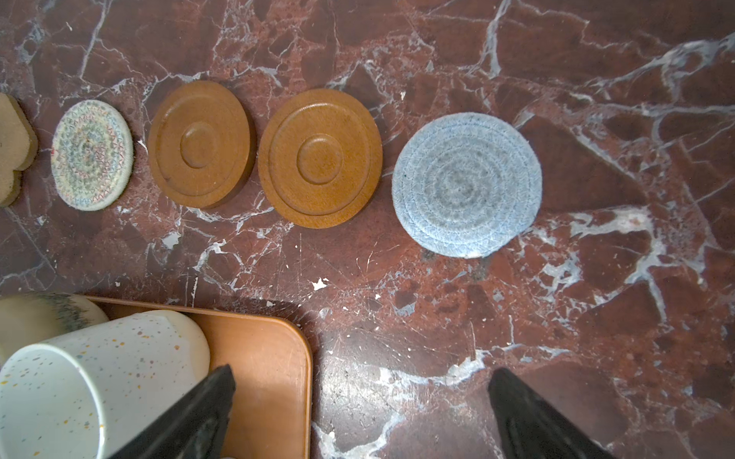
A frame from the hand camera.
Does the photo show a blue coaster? Yep
